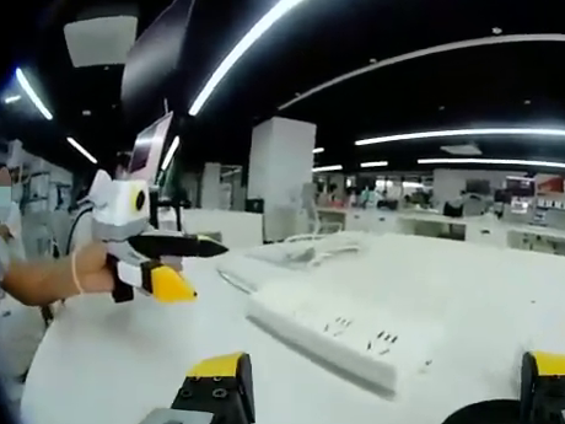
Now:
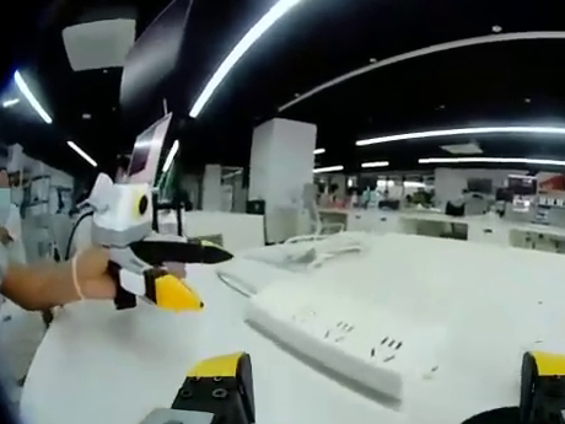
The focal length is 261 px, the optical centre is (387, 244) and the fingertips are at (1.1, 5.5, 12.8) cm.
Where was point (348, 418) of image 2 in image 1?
[344, 408]
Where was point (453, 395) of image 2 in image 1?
[448, 387]
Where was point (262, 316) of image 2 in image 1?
[262, 312]
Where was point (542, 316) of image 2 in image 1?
[538, 316]
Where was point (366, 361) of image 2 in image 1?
[362, 355]
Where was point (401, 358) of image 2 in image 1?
[395, 351]
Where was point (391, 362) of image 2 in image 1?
[386, 355]
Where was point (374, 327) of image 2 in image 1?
[370, 322]
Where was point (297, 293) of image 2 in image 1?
[297, 290]
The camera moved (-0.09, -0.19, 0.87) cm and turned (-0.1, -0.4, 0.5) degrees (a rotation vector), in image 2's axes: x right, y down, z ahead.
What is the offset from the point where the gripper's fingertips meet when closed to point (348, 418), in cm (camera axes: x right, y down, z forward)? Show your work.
In image 1: (344, 408)
Lens distortion: too large to triangulate
Estimated depth ≈ 13.7 cm
Right of the camera ≈ -2.5 cm
Down from the camera ≈ 11.0 cm
Offset = (right, down, depth) - fingertips = (-2.5, 11.0, 13.7) - (1.1, 5.5, 12.8) = (-3.6, 5.5, 0.9) cm
If I closed now, would that point be between the fingertips? no
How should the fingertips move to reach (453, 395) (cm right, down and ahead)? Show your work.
In image 1: (448, 387)
Lens distortion: too large to triangulate
Estimated depth ≈ 16.1 cm
Right of the camera ≈ 4.8 cm
Down from the camera ≈ 10.9 cm
Offset = (right, down, depth) - fingertips = (4.8, 10.9, 16.1) - (1.1, 5.5, 12.8) = (3.7, 5.4, 3.3) cm
If I closed now, would that point be between the fingertips? no
